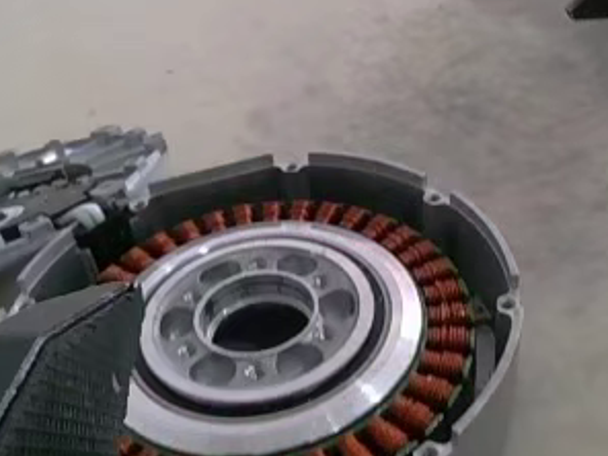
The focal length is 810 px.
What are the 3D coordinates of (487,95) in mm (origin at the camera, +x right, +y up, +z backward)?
(59, 42, -255)

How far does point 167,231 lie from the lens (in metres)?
0.18

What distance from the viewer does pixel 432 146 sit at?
9.26 inches

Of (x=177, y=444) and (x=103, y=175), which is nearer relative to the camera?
(x=177, y=444)

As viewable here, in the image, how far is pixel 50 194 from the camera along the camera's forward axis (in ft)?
0.65

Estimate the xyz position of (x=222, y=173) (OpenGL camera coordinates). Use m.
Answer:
(-0.018, 0.012, -0.182)

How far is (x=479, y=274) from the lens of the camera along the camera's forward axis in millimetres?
160

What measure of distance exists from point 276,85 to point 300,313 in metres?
0.14

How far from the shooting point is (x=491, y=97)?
25.4 cm

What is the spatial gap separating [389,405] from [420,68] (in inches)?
6.47

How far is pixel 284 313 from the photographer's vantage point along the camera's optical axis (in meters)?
0.16

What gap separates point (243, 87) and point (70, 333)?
0.659ft

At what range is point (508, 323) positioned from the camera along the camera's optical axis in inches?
5.53

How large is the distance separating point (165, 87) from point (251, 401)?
6.74 inches

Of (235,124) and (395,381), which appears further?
(235,124)

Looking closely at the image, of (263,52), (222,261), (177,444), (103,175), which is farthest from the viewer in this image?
(263,52)

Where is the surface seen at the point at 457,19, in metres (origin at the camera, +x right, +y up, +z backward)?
(0.057, 0.078, -0.300)

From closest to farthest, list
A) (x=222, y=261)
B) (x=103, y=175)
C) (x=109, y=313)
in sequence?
(x=109, y=313), (x=222, y=261), (x=103, y=175)

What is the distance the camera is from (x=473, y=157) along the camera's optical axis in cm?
22.8

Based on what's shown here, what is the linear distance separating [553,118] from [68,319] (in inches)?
7.49

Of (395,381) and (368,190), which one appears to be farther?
(368,190)

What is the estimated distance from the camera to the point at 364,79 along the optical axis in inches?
10.65

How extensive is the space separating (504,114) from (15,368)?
199mm
